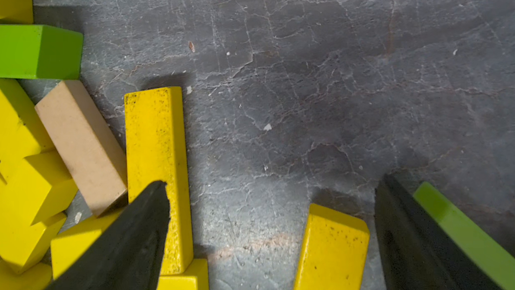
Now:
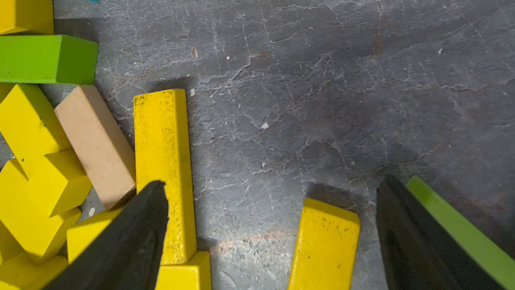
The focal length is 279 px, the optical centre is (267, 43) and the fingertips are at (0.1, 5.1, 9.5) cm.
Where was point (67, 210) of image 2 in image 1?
[51, 216]
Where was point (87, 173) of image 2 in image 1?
[73, 177]
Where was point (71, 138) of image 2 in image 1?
[54, 139]
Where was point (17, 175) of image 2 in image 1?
out of view
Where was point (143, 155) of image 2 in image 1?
[136, 158]
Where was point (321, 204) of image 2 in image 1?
[327, 210]
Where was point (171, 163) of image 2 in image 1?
[166, 167]
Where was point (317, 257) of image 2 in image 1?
[324, 267]
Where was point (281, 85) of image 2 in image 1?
[286, 84]
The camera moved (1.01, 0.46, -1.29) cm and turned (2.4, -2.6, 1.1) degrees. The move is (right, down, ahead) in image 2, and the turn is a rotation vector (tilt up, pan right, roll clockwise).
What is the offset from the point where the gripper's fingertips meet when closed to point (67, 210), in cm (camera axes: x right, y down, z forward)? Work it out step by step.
Match in image 1: (51, 216)
Lens distortion: small
Corrected for the turn = (51, 216) rotated by (-2.4, 2.6, -1.1) degrees = (69, 230)
Shift in y = 230 - 210 = 20 px
Pixels from centre = 230 - 43 = 187 px
Depth = (focal length * move down - pixels from centre * move ahead) / shift = (279 * 0.46 - 187 * (-1.29)) / 20 = (128.34 - (-241.23)) / 20 = 369.57 / 20 = 18.5 cm
Right of the camera ≈ -13.4 cm
Down from the camera ≈ 10.4 cm
Offset = (right, down, depth) - fingertips = (-13.4, 10.4, 18.5) - (0.1, 5.1, 9.5) = (-13.5, 5.3, 9.0) cm
Between the fingers? no
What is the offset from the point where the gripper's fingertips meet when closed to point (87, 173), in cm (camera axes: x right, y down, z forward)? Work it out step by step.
Match in image 1: (73, 177)
Lens distortion: small
Corrected for the turn = (73, 177) rotated by (-2.4, 2.6, -1.1) degrees = (90, 191)
Shift in y = 191 - 173 = 18 px
Pixels from centre = 191 - 43 = 148 px
Depth = (focal length * move down - pixels from centre * move ahead) / shift = (279 * 0.46 - 148 * (-1.29)) / 18 = (128.34 - (-190.92)) / 18 = 319.26 / 18 = 17.7 cm
Right of the camera ≈ -11.5 cm
Down from the camera ≈ 7.7 cm
Offset = (right, down, depth) - fingertips = (-11.5, 7.7, 17.7) - (0.1, 5.1, 9.5) = (-11.6, 2.6, 8.2) cm
Between the fingers? no
